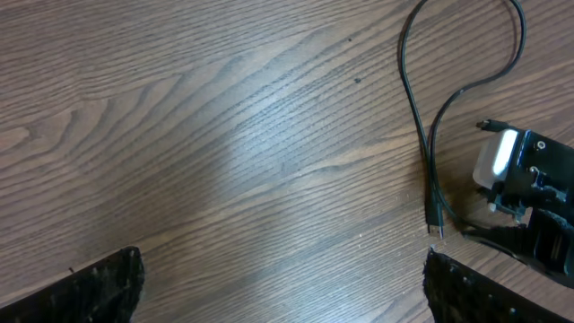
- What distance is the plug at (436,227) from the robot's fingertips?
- About 0.267 m.
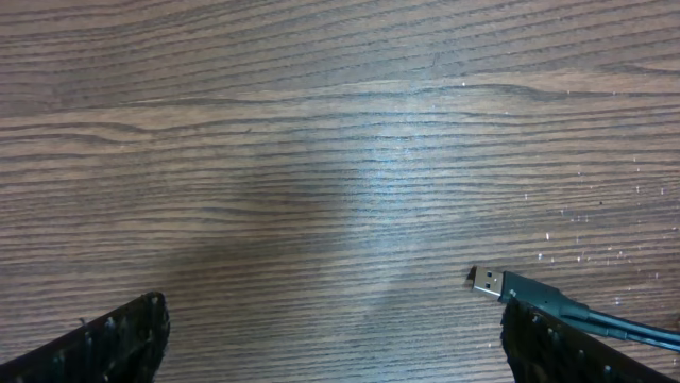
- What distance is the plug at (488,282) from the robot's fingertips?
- About 0.099 m.
